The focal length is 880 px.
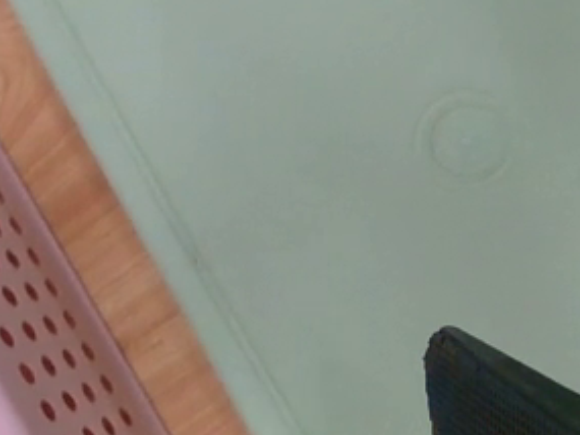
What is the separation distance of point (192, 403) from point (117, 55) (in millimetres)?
149

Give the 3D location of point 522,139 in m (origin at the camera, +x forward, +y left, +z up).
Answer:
(0.245, -0.060, 0.021)

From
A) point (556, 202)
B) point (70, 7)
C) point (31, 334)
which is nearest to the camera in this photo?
point (556, 202)

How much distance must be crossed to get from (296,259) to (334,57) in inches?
2.30

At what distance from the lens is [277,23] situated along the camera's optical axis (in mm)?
259

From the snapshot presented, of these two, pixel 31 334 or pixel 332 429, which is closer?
pixel 332 429

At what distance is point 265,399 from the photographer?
0.257 meters

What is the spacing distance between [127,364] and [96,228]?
2.26 inches

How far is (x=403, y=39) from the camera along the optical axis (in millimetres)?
252

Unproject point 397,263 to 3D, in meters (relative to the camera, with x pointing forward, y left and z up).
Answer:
(0.251, -0.029, -0.013)

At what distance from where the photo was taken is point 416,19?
0.251 m

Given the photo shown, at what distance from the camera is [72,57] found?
271 millimetres

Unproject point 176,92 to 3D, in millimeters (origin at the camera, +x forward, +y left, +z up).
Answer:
(264, 35, 38)

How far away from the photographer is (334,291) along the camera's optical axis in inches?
10.02

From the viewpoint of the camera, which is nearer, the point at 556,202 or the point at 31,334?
the point at 556,202

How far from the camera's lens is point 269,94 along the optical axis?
0.849 ft

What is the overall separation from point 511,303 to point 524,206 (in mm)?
26

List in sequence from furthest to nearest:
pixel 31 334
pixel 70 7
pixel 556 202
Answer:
pixel 31 334, pixel 70 7, pixel 556 202

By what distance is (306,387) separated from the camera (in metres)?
0.256

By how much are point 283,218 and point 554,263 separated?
0.241 ft

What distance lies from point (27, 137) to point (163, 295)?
0.090 m

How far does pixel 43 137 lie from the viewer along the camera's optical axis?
1.187 ft

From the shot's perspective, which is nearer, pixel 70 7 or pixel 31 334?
pixel 70 7
